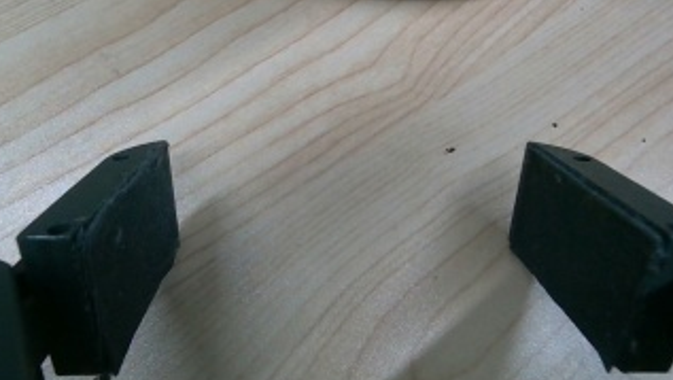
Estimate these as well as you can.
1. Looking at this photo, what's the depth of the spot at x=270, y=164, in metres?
0.109 m
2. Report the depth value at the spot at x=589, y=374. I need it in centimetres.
9.4 cm
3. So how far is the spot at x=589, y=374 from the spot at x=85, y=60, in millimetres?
139 mm
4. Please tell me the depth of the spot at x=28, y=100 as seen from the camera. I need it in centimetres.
11.2 cm
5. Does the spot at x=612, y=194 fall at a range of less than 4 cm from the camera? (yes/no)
No
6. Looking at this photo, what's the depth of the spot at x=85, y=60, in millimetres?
118 mm
